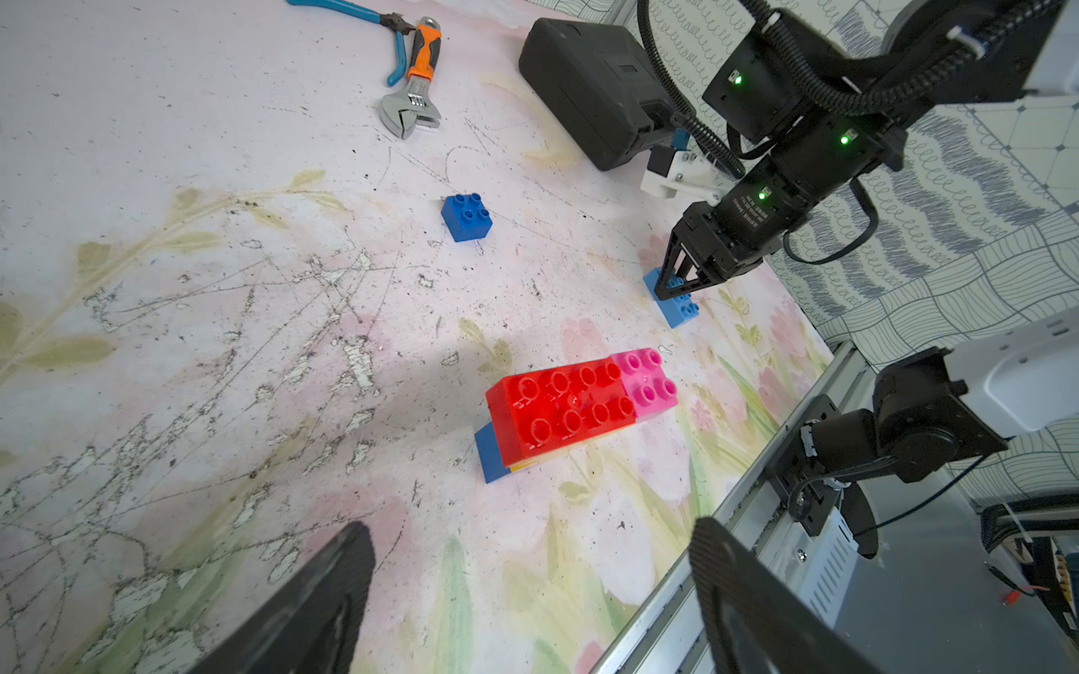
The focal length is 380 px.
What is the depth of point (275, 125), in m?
0.292
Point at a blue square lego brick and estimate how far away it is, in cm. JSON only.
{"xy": [466, 216], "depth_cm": 31.5}
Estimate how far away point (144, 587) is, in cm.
16.2
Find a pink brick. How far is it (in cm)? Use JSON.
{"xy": [649, 389], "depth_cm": 18.5}
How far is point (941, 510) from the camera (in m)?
0.518
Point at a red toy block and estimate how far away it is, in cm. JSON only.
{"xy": [560, 405], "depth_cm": 16.3}
